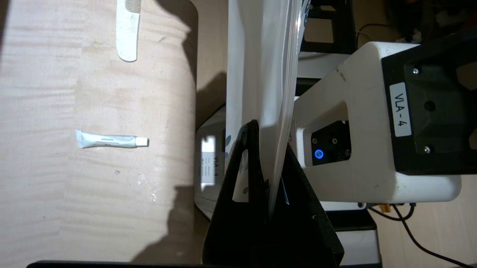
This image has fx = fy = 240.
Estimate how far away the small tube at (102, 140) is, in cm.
24.3
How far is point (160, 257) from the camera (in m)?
0.26
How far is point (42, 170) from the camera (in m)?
0.25
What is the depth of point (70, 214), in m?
0.24
